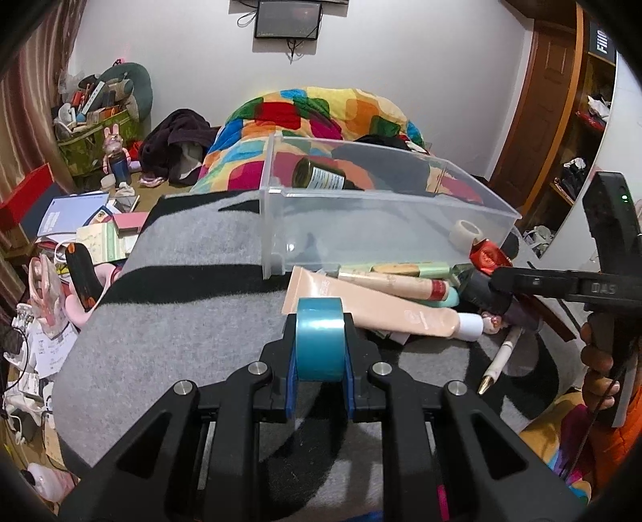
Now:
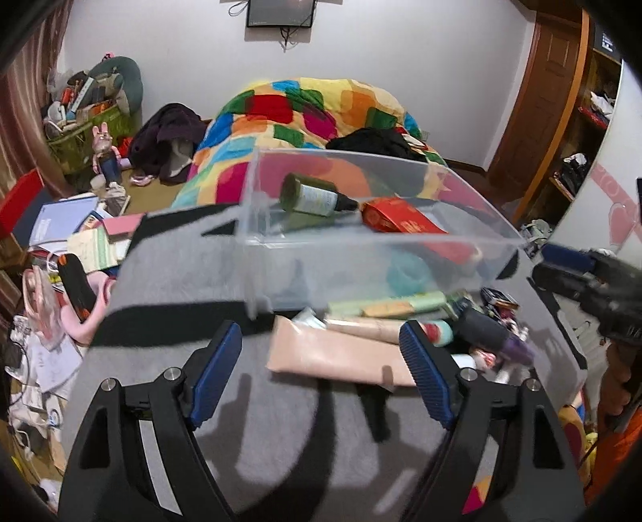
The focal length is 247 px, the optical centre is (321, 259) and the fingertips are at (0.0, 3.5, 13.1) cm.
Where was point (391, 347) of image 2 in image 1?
[400, 300]
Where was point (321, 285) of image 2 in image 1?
[333, 250]
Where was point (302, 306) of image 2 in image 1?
[315, 268]
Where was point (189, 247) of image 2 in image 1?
[204, 220]
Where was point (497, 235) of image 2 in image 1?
[494, 210]
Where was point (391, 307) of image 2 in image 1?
[400, 268]
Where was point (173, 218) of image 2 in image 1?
[189, 199]
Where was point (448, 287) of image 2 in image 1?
[452, 261]
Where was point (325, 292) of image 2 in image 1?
[337, 255]
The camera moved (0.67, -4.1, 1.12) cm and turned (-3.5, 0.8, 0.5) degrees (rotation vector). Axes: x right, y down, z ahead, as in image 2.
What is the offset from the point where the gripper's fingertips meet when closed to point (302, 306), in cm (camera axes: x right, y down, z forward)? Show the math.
Match in image 1: (315, 268)
Lens distortion: small
Corrected for the turn = (315, 268) rotated by (3.5, -0.8, -0.5) degrees = (312, 253)
Parallax in y = 253 − 306 = -53 px
Pixels from centre = 253 − 259 = -6 px
Depth = (focal length × move down − pixels from centre × move ahead) / parallax = (247 × (-4.1) − (-6) × 1.12) / (-53) = (-1012.7 − (-6.72)) / (-53) = -1005.98 / (-53) = 19.0 cm
Right of the camera = (x − centre x) × depth / focal length = (302 − 321) × 19.0 / 247 = -1.5 cm
Down from the camera = (y − centre y) × depth / focal length = (306 − 259) × 19.0 / 247 = 3.6 cm
From the fingertips = (right, down, depth) − fingertips = (-1.5, 3.6, 19.0) − (0.0, 3.5, 13.1) = (-1.5, 0.1, 5.9) cm
Would the fingertips close on that exact spot? no
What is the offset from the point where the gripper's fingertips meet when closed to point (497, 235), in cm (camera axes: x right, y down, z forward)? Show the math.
Match in image 1: (494, 210)
Lens distortion: too large to triangulate
Estimated depth ≈ 22.1 cm
Right of the camera ≈ 19.4 cm
Down from the camera ≈ -2.6 cm
From the fingertips = (right, down, depth) − fingertips = (19.4, -2.6, 22.1) − (0.0, 3.5, 13.1) = (19.4, -6.1, 9.0) cm
Would the fingertips close on that exact spot? no
